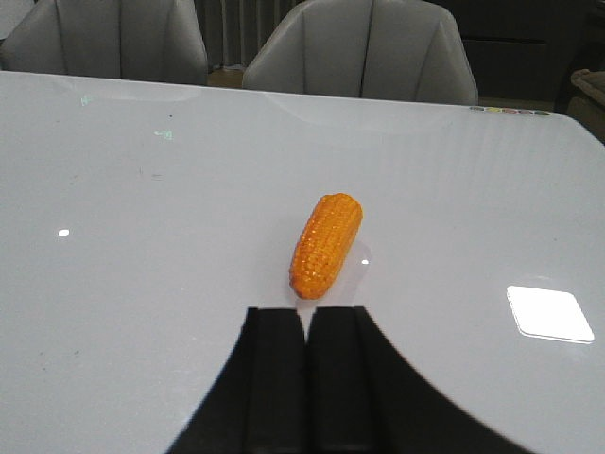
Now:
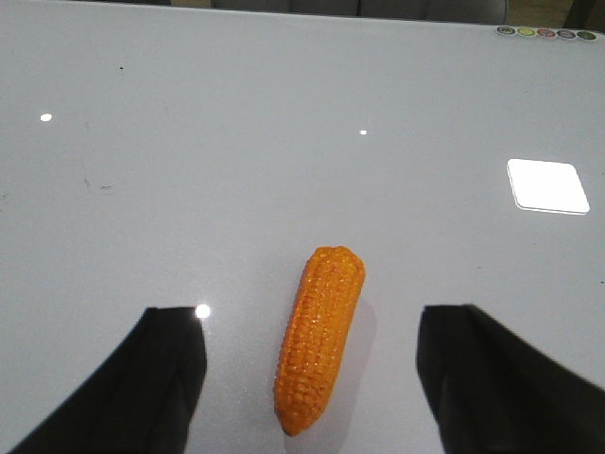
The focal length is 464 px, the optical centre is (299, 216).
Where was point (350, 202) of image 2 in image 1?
[352, 191]
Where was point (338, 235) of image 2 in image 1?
hidden
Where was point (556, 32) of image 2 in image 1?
[517, 111]
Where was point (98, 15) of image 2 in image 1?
[155, 90]
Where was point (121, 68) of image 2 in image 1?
[171, 117]
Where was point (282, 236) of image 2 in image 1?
[296, 206]
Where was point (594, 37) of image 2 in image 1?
[548, 114]
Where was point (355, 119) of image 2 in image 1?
[356, 149]
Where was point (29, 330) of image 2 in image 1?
[94, 246]
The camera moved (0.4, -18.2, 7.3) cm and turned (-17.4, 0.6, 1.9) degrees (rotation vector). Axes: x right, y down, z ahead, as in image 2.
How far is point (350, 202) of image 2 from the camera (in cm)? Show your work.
In image 1: (352, 191)
Lens distortion: small
With the camera's turn undone = (352, 191) rotated by (17.4, -0.6, -1.9) degrees = (347, 41)
Disparity in y = 41 - 202 = -161 px
Pixels from centre = 41 - 216 = -175 px
Depth = (focal length · move down - pixels from centre · move ahead) / disparity = (464 · (-18.2) - (-175) · 7.3) / (-161) = (-8444.8 - (-1277.5)) / (-161) = -7167.3 / (-161) = 44.5 cm
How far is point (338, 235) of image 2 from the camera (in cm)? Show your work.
In image 1: hidden, so can't triangulate
Estimated depth ≈ 41.6 cm
